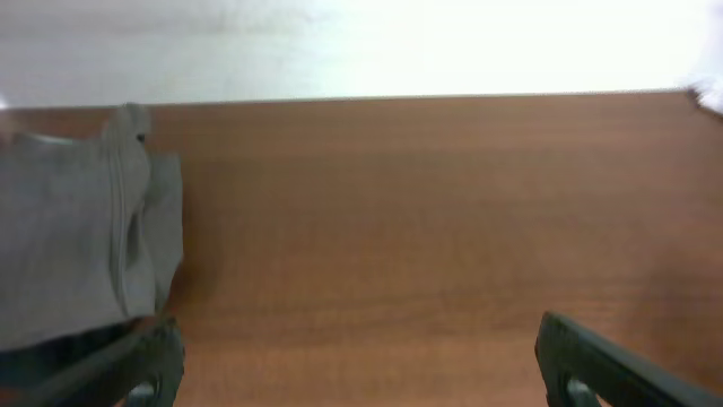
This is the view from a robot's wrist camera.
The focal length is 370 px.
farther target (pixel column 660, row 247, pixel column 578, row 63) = Pixel column 578, row 63.
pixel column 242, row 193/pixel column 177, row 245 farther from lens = Pixel column 242, row 193.
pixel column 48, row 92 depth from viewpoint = 58.7 cm.
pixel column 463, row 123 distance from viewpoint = 57.7 cm.
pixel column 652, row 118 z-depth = 59.3 cm.
